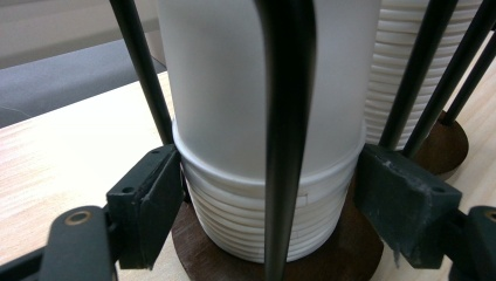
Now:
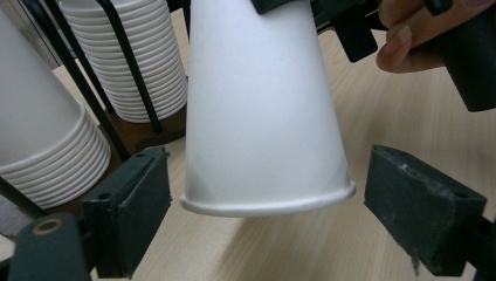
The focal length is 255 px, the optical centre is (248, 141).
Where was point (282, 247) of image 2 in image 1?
out of view
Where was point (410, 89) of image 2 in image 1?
out of view
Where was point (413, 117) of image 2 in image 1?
out of view
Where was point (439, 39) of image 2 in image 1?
out of view
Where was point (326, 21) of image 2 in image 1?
out of view
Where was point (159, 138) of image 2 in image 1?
hidden
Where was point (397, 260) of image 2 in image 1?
out of view
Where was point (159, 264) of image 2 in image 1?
out of view
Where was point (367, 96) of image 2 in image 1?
out of view
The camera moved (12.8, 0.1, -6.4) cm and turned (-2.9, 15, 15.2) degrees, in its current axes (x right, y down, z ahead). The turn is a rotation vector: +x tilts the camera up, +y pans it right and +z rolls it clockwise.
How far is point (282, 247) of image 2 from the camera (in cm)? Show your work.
Match in image 1: out of view, so can't triangulate
Depth: about 15.9 cm
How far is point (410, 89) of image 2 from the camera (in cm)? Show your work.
Match in image 1: out of view, so can't triangulate
Depth: about 27.2 cm
